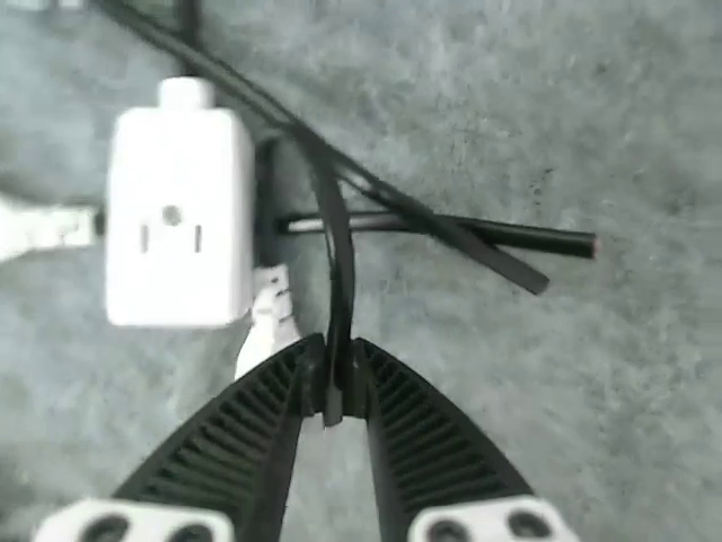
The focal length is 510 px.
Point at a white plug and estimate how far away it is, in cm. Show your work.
Location: (178, 270)
Edges: (179, 77), (179, 325)
Size in pixels = 325 − 77 = 248 px
Physical size ≈ 5.8 cm
Depth = focal length × physical size ÷ size in pixels = 510 × 5.8 ÷ 248 = 11.9 cm
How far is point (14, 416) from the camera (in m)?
0.153
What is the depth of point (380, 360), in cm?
12.2
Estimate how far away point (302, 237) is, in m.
0.142
